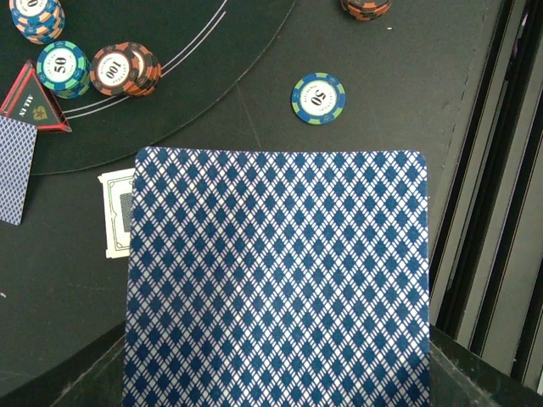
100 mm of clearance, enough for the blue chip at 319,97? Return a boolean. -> true
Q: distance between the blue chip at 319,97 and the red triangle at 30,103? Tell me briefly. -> Looks like 237 mm.
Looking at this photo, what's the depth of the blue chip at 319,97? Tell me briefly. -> It's roughly 252 mm from the lens.
